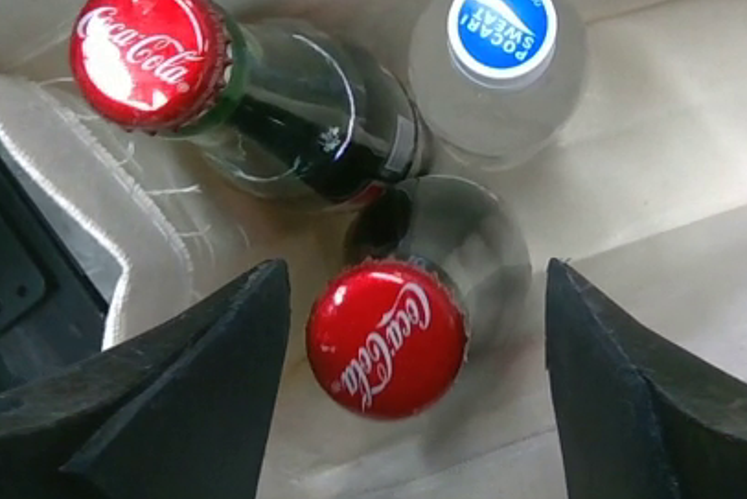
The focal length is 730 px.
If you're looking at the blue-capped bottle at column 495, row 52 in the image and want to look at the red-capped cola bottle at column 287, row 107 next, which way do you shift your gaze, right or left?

Left.

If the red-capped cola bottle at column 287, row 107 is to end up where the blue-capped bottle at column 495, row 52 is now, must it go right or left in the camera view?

Right.

